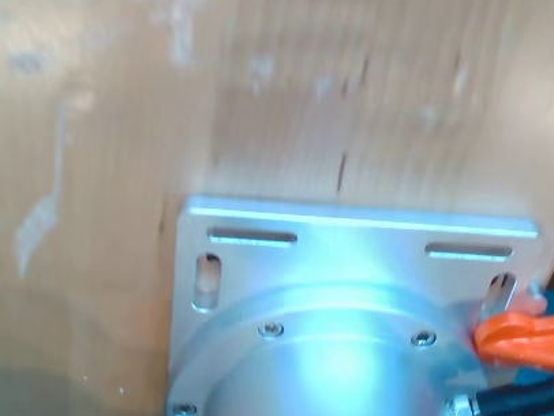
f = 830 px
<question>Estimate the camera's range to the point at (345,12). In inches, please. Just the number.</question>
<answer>9.4</answer>
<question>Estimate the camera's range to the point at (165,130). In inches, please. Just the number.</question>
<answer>10.3</answer>
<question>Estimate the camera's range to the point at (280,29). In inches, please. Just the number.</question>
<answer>9.5</answer>
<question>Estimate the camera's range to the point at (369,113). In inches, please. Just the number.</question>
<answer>10.2</answer>
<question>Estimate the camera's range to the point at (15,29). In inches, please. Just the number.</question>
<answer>9.5</answer>
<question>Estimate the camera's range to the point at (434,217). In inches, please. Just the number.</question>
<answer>11.2</answer>
